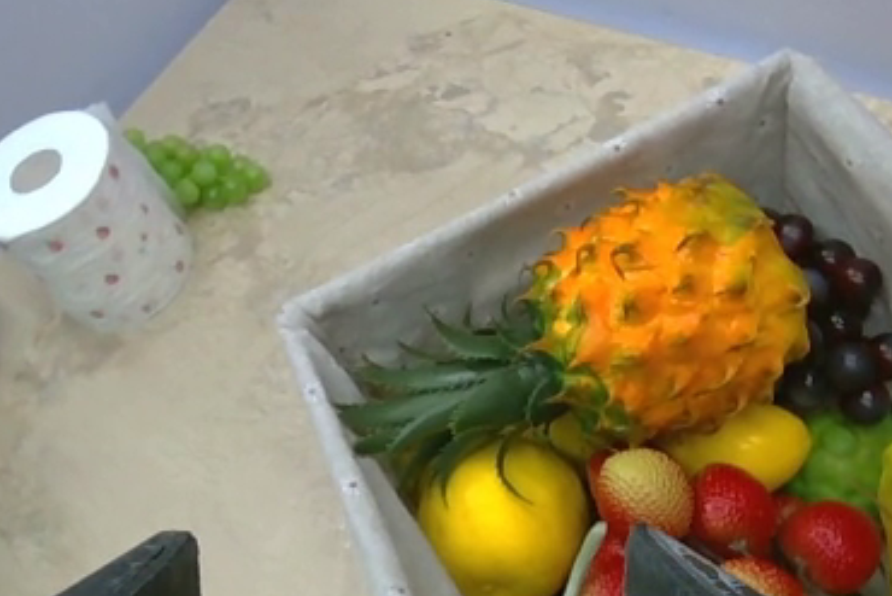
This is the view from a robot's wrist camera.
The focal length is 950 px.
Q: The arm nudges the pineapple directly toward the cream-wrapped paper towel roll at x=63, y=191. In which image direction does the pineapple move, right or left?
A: left
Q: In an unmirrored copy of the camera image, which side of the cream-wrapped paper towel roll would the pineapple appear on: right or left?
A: right
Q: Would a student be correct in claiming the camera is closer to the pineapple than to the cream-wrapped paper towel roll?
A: yes
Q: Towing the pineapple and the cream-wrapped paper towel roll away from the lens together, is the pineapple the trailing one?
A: yes
